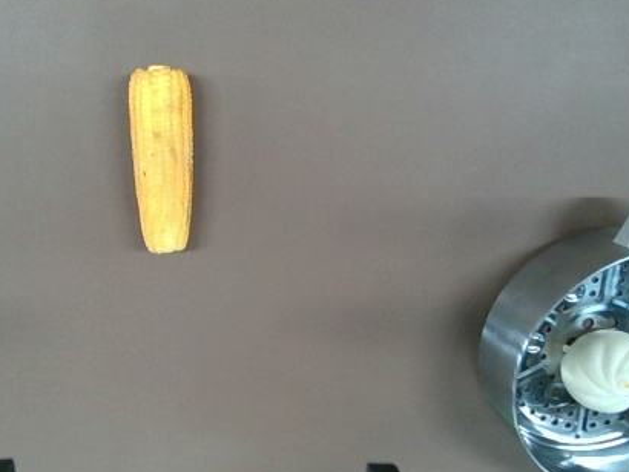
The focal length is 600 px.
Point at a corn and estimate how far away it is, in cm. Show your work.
Location: (161, 157)
Edge pixels: (161, 66), (161, 253)
Span in the image = 253 - 66 = 187 px
True span ≈ 15.4 cm
Distance = focal length * true span / span in the image = 600 * 15.4 / 187 = 49.4 cm
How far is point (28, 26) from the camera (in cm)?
49.5
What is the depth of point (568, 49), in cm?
50.2
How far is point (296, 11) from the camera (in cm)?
49.2
